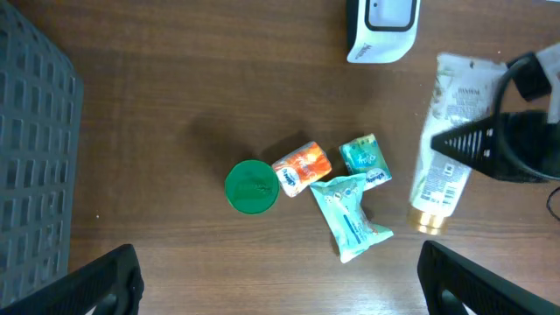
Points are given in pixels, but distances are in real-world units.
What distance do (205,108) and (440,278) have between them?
38.9 cm

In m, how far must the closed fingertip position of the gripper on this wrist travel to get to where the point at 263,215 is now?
0.334

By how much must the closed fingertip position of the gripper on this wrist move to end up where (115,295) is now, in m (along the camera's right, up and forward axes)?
(-0.049, -0.008, -0.010)

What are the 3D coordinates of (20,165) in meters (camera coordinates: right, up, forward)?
(-0.250, -0.007, 0.269)

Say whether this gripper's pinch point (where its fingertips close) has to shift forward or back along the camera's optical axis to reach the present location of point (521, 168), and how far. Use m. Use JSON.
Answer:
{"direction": "forward", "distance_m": 0.147}

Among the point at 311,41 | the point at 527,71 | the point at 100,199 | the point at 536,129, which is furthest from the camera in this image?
the point at 311,41

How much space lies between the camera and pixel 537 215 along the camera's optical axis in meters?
0.488

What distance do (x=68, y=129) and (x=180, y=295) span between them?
269mm

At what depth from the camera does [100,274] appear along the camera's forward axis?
78mm

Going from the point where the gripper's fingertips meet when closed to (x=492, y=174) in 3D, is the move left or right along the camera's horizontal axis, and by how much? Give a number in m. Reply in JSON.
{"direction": "right", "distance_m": 0.189}

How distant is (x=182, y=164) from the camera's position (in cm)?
41.1

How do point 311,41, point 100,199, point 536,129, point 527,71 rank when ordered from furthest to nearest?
point 311,41, point 100,199, point 527,71, point 536,129

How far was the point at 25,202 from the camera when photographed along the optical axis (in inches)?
11.12

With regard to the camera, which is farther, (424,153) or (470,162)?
(424,153)

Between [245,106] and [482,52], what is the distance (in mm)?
420

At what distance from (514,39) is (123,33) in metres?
0.645

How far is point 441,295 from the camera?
0.080 meters

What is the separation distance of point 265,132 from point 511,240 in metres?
0.455

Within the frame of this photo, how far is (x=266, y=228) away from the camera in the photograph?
424mm

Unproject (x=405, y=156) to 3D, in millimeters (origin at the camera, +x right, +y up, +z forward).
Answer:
(201, 4, 459)

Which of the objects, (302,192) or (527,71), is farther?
(302,192)

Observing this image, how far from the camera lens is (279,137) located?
432mm

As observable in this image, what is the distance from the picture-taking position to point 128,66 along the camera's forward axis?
0.407 m

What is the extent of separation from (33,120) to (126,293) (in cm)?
28.8

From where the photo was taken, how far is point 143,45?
411 mm

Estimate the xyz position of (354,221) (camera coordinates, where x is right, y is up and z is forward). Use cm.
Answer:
(10.2, -8.9, 39.7)
